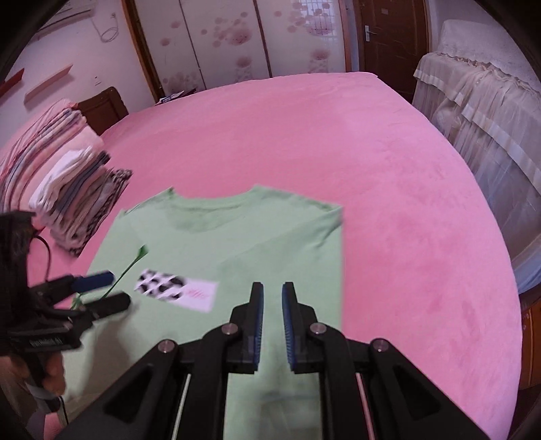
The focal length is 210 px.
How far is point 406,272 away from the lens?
194 mm

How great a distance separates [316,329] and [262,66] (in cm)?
207.4

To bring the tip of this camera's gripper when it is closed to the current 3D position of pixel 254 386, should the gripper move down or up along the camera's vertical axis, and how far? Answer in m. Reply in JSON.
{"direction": "down", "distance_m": 0.108}

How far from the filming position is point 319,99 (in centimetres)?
57.4

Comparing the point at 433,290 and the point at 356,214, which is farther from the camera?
the point at 356,214

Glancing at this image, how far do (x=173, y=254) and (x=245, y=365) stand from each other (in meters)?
0.25

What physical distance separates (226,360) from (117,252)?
35.1 centimetres

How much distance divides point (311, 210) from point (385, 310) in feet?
0.51

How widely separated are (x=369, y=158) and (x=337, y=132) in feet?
0.40

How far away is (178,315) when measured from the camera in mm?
215

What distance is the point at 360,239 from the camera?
232 millimetres

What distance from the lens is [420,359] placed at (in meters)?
0.14

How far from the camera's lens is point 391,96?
54.4cm

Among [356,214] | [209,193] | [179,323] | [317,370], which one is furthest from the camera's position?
[209,193]

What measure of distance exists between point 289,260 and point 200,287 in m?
0.11

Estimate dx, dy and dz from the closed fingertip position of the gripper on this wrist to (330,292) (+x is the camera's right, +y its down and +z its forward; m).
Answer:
(0.058, 0.023, 0.071)

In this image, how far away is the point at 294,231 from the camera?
0.833ft

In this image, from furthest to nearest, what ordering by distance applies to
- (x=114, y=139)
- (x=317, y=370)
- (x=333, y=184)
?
1. (x=114, y=139)
2. (x=333, y=184)
3. (x=317, y=370)

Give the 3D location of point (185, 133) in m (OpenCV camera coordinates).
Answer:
(-0.295, -0.342, 0.598)

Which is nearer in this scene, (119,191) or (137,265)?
(137,265)

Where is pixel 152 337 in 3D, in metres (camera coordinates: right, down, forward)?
(-0.148, 0.127, 0.199)

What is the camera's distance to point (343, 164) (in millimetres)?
325

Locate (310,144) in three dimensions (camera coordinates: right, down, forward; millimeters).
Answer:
(76, -182, 385)

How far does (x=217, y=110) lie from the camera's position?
2.297 feet

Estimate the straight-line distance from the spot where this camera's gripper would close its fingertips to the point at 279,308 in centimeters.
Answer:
8.3

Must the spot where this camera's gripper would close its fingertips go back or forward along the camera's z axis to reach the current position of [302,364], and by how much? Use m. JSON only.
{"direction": "back", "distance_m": 0.066}

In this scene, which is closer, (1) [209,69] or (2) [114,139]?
(2) [114,139]
